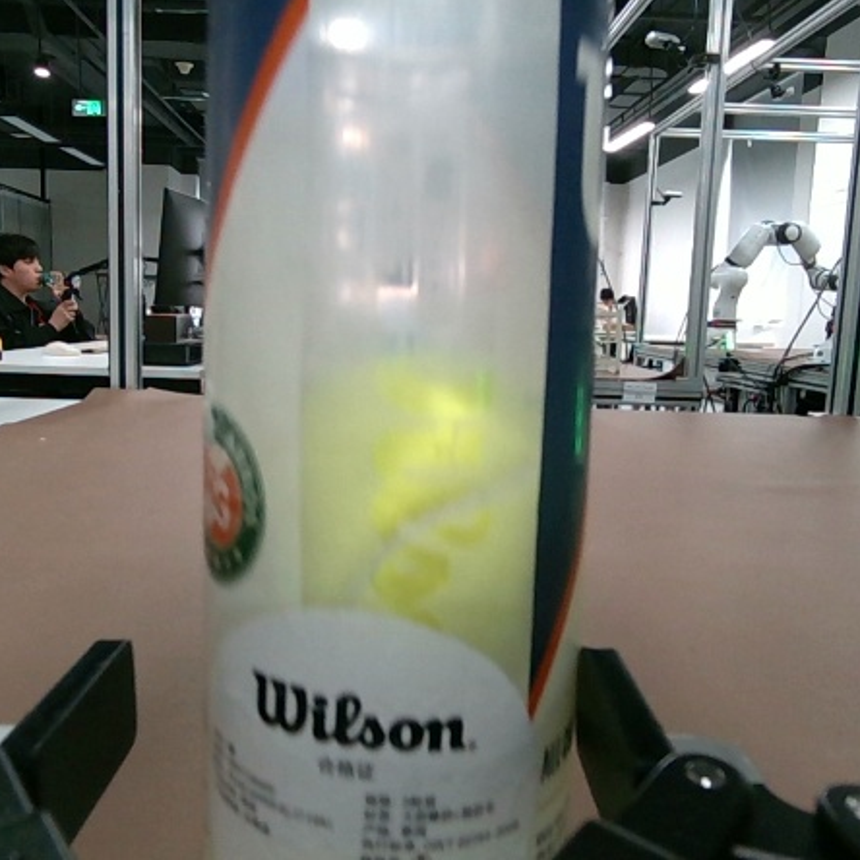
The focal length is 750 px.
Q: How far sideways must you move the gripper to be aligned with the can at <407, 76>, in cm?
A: Right 1.1 centimetres
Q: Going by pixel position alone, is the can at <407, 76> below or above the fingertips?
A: Above
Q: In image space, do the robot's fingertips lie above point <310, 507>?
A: No
